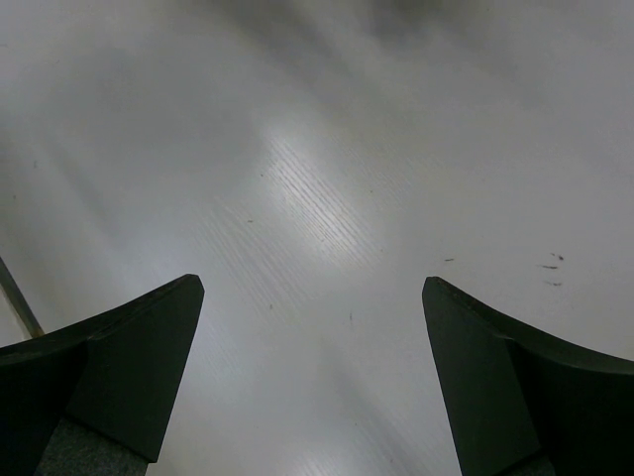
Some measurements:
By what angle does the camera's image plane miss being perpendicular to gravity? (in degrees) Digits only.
14
